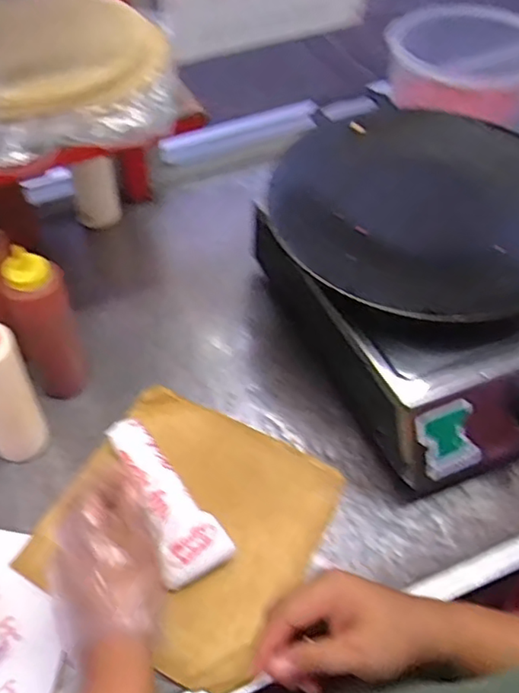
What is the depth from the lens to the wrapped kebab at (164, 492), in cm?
60.5
